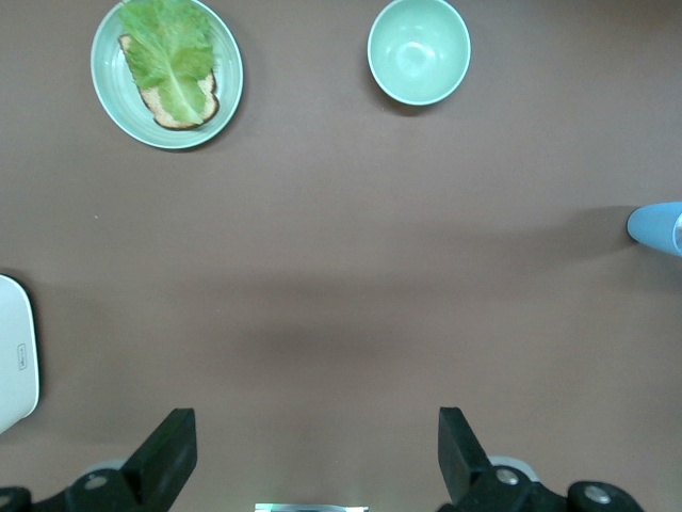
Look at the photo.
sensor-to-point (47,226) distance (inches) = 23.8
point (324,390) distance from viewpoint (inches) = 26.3
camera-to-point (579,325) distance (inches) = 26.2
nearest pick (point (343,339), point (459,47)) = point (459,47)
